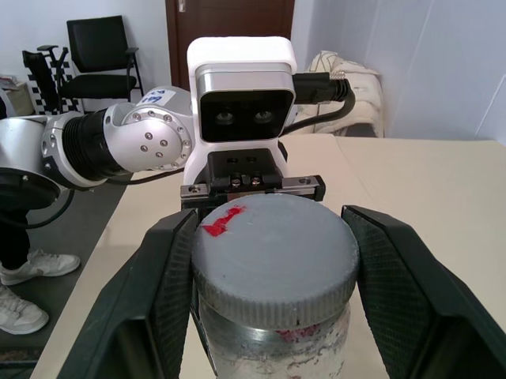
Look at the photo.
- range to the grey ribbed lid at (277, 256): 3.2 in.
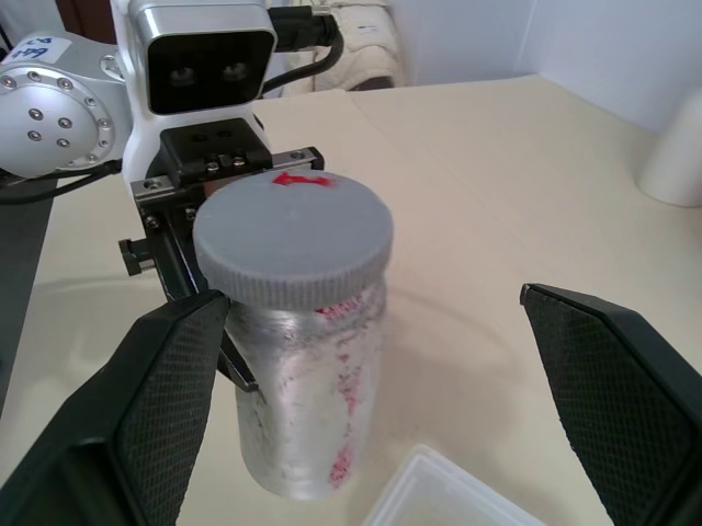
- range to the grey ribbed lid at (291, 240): 4.2 in.
